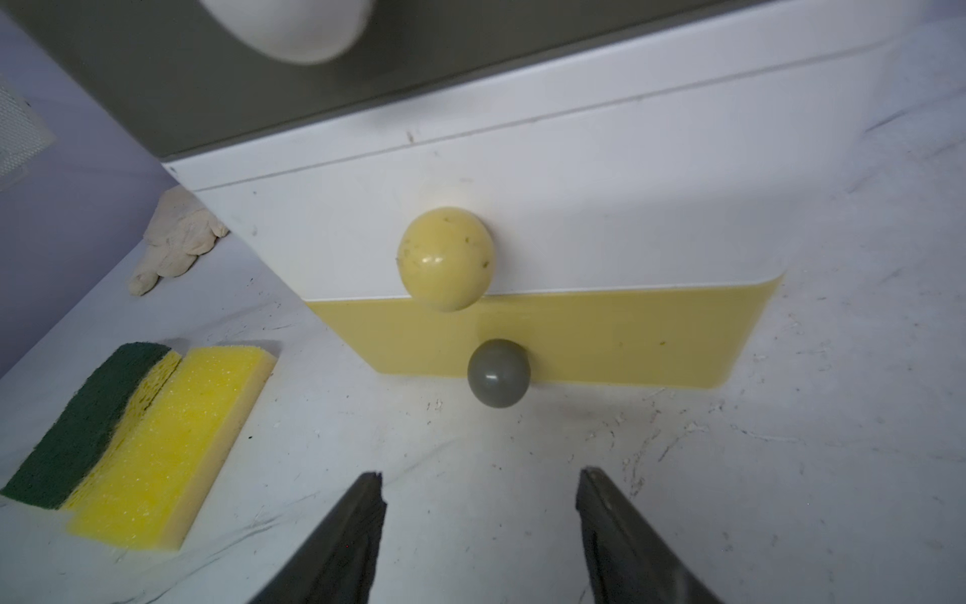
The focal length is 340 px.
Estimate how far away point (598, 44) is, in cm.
6.5
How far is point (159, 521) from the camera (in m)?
0.185
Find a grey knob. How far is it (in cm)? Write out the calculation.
Location: (498, 372)
Opposite edges: (467, 373), (530, 373)
Size in pixels = 530 - 467 = 63 px
Physical size ~ 2.7 cm
Distance = focal length * physical size / size in pixels = 340 * 2.7 / 63 = 14.6 cm
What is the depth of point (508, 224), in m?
0.101
